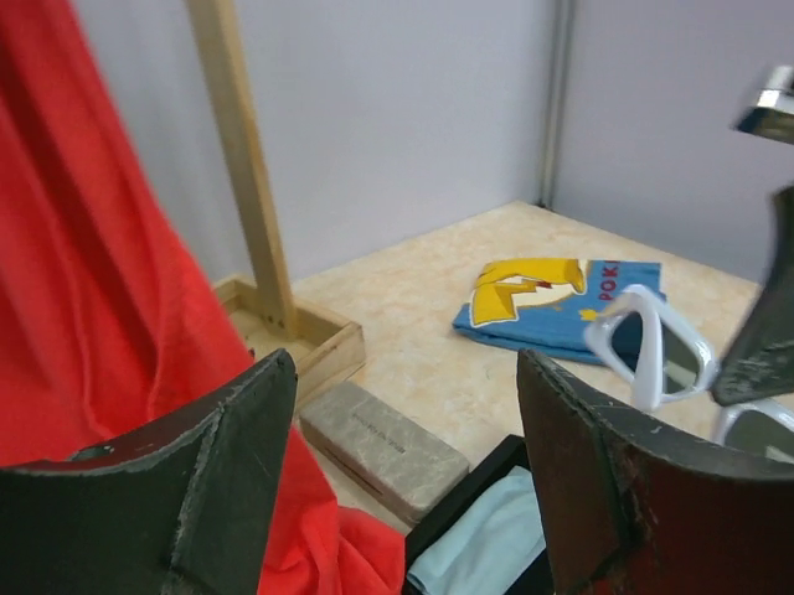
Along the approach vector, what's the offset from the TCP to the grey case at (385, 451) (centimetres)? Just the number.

8.4

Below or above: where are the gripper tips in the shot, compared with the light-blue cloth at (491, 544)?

Above.

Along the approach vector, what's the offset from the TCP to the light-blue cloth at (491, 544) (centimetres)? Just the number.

1.0

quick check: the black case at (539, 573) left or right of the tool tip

right

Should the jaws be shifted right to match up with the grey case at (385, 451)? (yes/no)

No.

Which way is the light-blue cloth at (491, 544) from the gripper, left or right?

right

